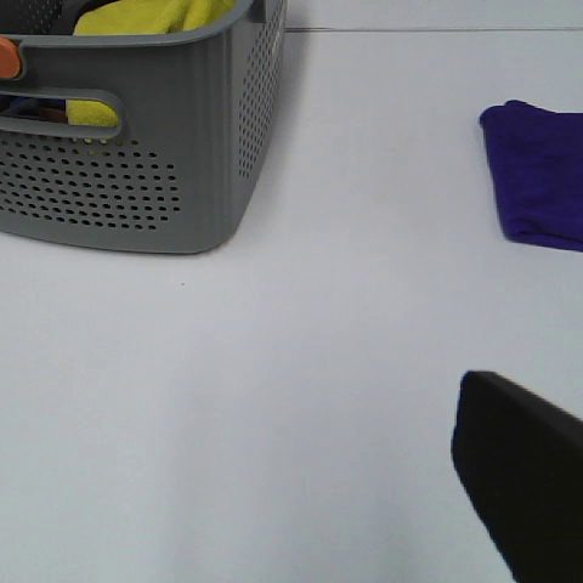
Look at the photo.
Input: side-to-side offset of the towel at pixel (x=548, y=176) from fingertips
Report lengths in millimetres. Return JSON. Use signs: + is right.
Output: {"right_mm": 261}
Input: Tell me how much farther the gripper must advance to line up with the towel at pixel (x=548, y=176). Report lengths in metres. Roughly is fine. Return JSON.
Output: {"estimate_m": 0.35}
